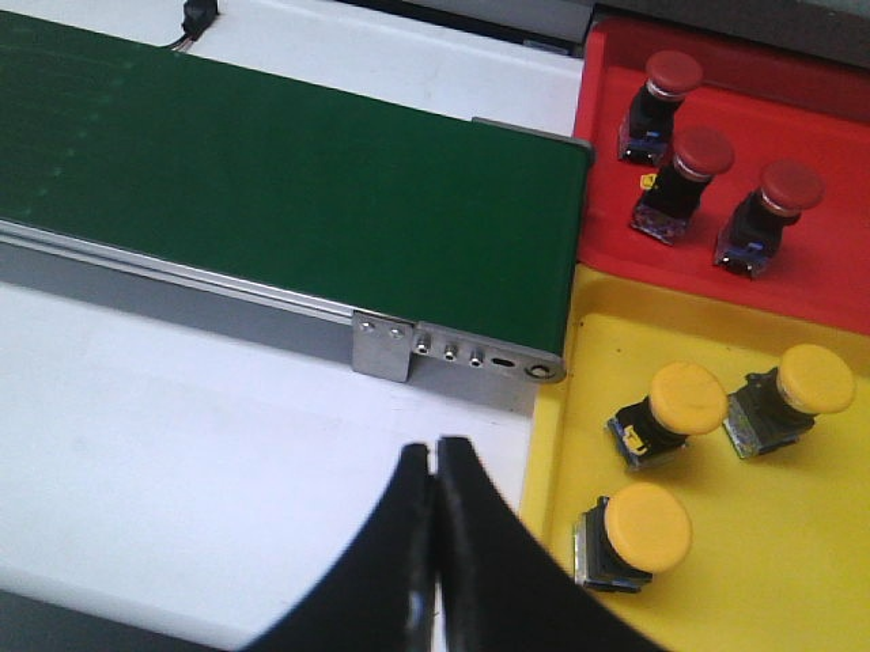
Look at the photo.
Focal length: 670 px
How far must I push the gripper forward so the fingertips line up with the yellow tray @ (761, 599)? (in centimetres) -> 18.0 cm from the fingertips.
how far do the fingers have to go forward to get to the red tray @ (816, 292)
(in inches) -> 13.3 in more.
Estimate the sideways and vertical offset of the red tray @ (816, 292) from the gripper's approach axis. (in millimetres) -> Go 256 mm right and 78 mm down.
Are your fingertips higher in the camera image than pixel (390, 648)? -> Yep.
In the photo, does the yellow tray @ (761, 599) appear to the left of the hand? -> nope
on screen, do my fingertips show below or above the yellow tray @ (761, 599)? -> The fingertips appear above the yellow tray @ (761, 599) in the shot.
